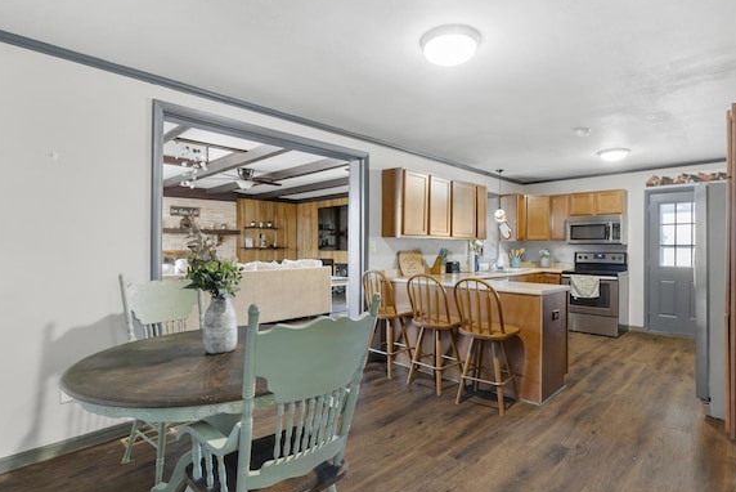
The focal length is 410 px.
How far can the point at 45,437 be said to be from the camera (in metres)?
2.39

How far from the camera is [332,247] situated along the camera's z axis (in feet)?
32.4

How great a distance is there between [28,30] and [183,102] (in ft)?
2.84

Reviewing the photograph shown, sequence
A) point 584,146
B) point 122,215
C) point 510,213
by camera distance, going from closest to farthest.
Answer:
point 122,215 < point 584,146 < point 510,213

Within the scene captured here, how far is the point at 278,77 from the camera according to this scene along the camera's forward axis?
2829 mm

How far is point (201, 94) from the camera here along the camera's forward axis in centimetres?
305

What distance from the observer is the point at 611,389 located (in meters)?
3.33

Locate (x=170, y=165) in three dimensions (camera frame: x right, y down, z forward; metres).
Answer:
(-3.08, -1.25, 6.53)

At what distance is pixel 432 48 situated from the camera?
7.34ft

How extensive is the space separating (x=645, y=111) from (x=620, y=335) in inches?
130

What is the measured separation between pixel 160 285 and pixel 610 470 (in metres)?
2.77

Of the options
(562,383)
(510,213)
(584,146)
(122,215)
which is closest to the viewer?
(122,215)

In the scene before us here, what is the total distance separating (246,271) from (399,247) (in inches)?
95.9

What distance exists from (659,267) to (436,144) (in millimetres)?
3662

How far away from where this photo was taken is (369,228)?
432 centimetres

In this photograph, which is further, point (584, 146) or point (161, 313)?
point (584, 146)

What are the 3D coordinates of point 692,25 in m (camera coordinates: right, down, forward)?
(1.67, -1.13, 2.05)

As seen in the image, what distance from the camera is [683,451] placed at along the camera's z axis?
2295mm

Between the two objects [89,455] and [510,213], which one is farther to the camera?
[510,213]

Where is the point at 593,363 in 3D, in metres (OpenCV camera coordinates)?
(2.35, 1.22, 4.09)

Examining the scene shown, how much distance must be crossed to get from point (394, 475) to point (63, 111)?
2.80 m

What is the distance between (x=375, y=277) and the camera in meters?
4.09

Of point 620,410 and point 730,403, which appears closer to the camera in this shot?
point 730,403
